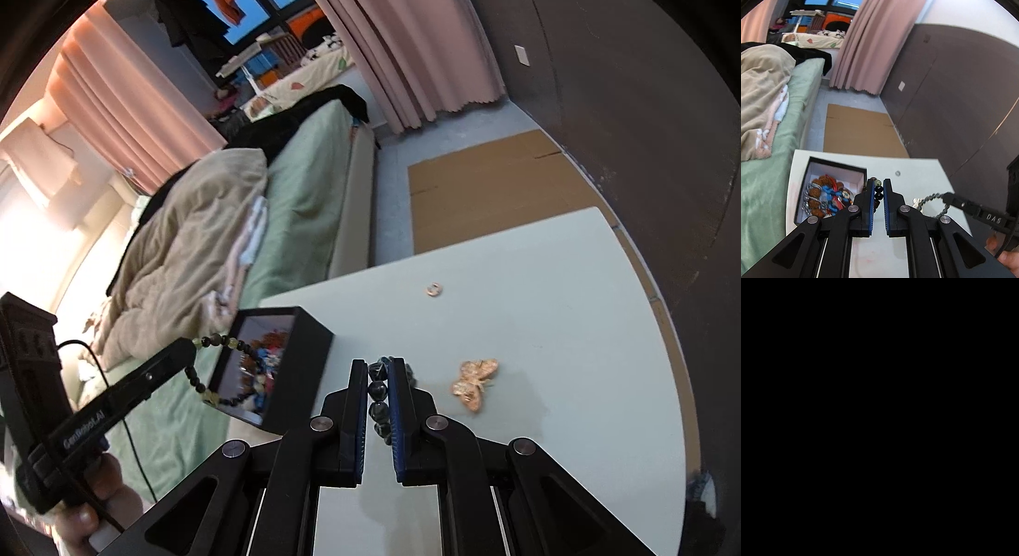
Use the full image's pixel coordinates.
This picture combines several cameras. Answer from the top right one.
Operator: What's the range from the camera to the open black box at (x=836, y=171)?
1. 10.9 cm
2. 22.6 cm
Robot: 2
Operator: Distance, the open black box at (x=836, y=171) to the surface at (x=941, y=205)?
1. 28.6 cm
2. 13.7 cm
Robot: 1
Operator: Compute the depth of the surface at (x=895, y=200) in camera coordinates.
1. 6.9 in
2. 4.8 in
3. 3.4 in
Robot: 3
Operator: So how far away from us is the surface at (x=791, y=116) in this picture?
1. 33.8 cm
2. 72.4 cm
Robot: 1
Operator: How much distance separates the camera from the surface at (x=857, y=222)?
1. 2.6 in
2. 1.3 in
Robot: 1
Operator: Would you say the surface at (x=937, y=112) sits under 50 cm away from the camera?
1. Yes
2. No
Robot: 2
